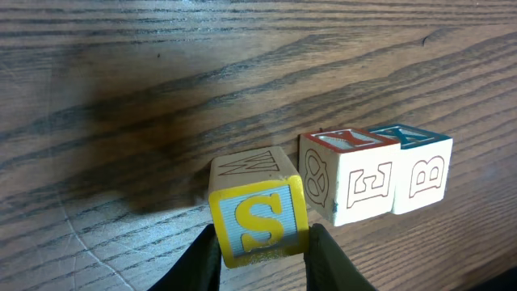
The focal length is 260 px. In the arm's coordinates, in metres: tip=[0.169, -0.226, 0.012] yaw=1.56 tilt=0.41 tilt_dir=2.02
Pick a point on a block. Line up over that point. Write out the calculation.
Block: at (255, 188)
Spot straight below the gripper: (257, 239)
Error right in the image: about -0.003 m
Error up in the image: about 0.024 m
Image right, in the arm's axes = (cos(yaw), sin(yaw)) = (cos(1.56), sin(1.56)) = (0.011, 1.000)
Image up, in the arm's axes = (-sin(yaw), cos(yaw)) = (-1.000, 0.011)
Move = error right * image right + error up * image up = -0.003 * (0.011, 1.000) + 0.024 * (-1.000, 0.011) = (-0.024, -0.003) m
New position = tip + move = (0.169, -0.226) + (-0.024, -0.003) = (0.145, -0.229) m
Distance to move = sqrt((-0.024)^2 + (-0.003)^2) = 0.024 m
Lined up to begin with (within 0.02 m)? 0.024 >= 0.02, so no
